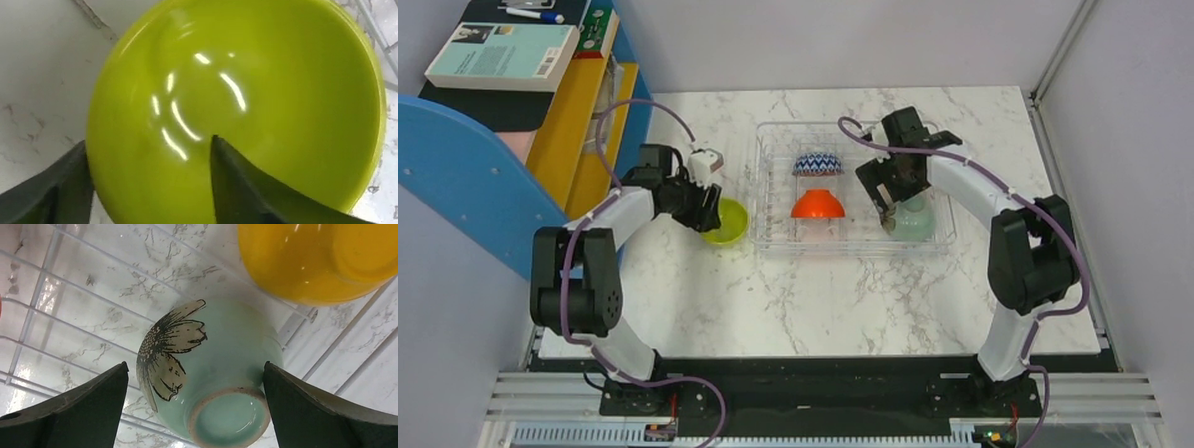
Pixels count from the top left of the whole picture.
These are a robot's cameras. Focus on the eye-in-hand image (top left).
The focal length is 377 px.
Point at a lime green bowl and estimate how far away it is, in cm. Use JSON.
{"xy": [256, 99], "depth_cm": 17.0}
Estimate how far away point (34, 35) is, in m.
0.17
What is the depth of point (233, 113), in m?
0.17
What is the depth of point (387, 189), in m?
0.22
